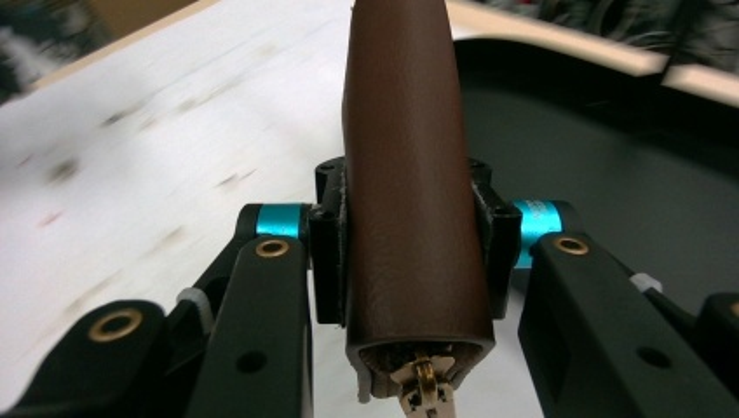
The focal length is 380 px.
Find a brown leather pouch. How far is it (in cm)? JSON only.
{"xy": [417, 296], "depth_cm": 7.8}
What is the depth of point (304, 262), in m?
0.072
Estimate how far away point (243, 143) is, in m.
0.296
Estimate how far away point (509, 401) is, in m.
0.159
